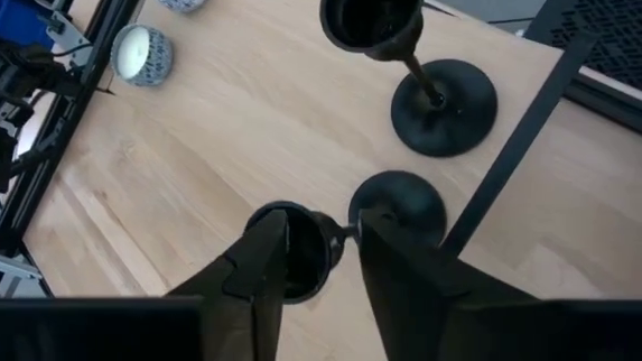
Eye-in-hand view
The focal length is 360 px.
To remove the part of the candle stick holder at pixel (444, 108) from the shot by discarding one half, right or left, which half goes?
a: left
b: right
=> b: right
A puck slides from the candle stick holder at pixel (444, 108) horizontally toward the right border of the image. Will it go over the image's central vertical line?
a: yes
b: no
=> b: no
